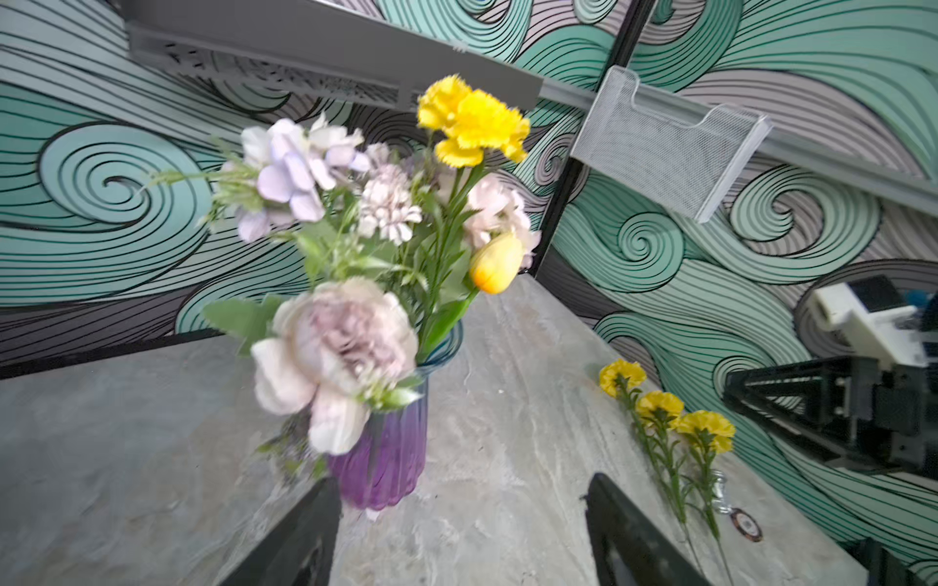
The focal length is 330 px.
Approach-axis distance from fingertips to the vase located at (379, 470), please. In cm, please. about 15.1 cm
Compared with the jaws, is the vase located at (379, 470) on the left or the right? left
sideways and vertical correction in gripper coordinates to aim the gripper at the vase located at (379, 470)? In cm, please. left: 8.1 cm, down: 19.4 cm
